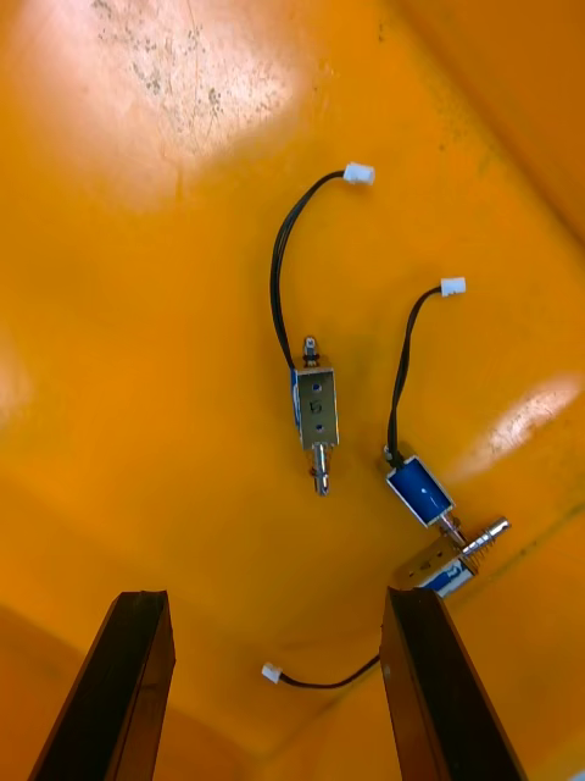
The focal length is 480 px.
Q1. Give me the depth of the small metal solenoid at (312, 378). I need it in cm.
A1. Roughly 16.6 centimetres from the viewpoint.

